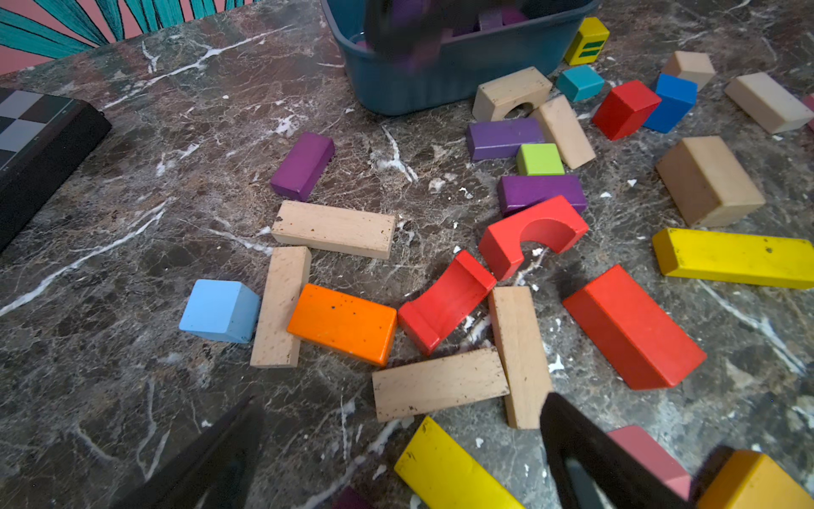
Can you work out the 3D position of the purple bar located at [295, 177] relative to the camera? Please use x right, y down, z forward and give the numbers in cm. Answer: (-8.5, -5.3, 23.3)
